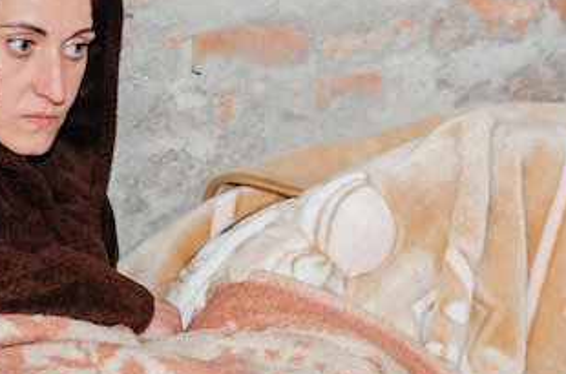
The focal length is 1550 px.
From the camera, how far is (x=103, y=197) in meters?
2.41

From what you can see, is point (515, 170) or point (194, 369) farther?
point (515, 170)

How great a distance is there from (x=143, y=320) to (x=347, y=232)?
34cm

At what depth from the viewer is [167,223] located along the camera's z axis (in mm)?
2608

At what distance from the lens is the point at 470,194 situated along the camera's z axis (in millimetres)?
2300

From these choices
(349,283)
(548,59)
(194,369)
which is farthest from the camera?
(548,59)

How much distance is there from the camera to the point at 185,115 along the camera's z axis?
2.58 m

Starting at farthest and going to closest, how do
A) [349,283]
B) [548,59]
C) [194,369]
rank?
[548,59], [349,283], [194,369]

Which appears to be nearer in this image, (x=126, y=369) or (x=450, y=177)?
(x=126, y=369)

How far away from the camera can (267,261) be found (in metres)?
2.22

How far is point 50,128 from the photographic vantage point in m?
2.20

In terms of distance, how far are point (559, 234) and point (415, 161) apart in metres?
0.24

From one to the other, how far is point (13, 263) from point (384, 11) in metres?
0.86

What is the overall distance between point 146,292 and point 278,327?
0.19 metres

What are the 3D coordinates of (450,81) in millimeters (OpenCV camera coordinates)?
(287, -182, 2657)

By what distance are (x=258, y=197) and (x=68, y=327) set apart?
58cm

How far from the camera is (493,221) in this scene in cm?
232

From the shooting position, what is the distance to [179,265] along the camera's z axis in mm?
2471

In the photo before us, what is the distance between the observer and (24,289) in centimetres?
201

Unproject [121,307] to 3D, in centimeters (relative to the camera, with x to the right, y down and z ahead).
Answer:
(-22, 16, 209)

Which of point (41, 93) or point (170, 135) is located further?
point (170, 135)

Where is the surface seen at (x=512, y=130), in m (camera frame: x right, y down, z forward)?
(0.35, -0.09, 2.39)

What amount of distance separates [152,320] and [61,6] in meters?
0.45
